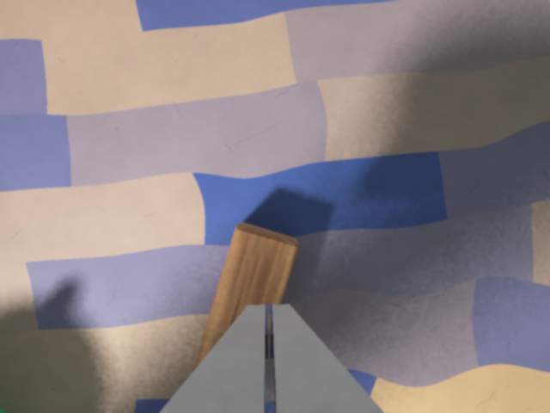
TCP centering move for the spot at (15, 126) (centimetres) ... left 13.5 and up 5.8
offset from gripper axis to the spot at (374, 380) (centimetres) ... right 5.7 and down 7.6
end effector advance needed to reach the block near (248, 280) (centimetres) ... 5.3
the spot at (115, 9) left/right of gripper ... left
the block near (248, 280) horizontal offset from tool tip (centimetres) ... left 0.9
